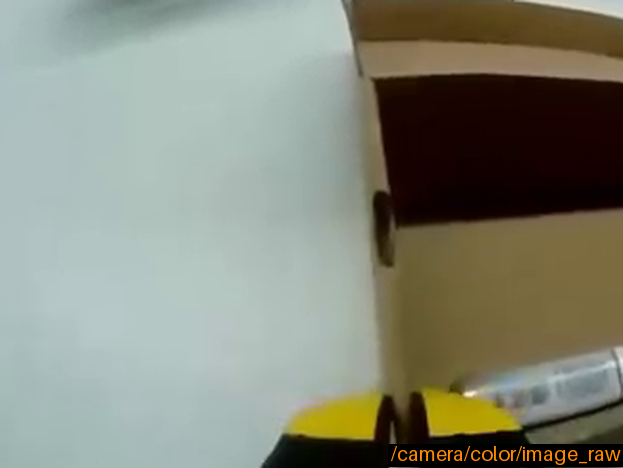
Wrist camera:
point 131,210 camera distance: 264 millimetres
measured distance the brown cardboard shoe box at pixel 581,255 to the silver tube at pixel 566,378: 89 millimetres
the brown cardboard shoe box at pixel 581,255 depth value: 201 millimetres
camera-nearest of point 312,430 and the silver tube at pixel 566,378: point 312,430
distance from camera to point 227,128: 289 millimetres
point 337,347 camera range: 203 millimetres
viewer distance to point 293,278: 224 millimetres
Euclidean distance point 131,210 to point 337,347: 168 millimetres
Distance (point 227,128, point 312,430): 242 millimetres
